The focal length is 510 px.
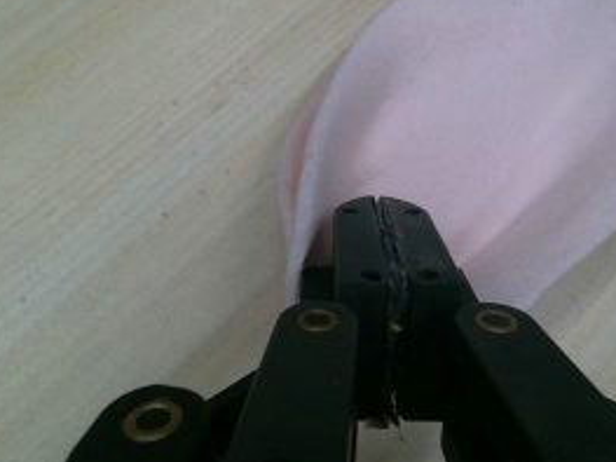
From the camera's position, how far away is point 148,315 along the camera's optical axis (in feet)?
0.364

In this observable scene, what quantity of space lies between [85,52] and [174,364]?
8.0 centimetres

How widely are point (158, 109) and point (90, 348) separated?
0.057m

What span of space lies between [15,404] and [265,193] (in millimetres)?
67

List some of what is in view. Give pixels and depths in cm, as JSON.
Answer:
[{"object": "sock", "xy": [539, 85], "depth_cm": 11.3}, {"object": "table", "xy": [48, 146], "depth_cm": 12.1}]

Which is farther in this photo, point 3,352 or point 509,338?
point 3,352

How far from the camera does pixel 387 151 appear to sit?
106 millimetres

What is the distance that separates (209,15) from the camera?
133 mm

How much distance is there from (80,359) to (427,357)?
72mm

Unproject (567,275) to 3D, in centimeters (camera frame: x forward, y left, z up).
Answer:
(11.2, -5.9, -1.0)

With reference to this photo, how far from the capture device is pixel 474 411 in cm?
6.7

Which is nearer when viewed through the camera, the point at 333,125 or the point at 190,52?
the point at 333,125

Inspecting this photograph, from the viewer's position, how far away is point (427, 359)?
7.7 centimetres

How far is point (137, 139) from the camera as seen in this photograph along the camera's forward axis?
0.122m

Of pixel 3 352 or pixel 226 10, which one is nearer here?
pixel 3 352

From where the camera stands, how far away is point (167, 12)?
0.435 ft

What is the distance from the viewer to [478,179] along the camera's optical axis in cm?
10.5

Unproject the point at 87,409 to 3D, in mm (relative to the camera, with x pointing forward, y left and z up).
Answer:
(106, 44, -36)
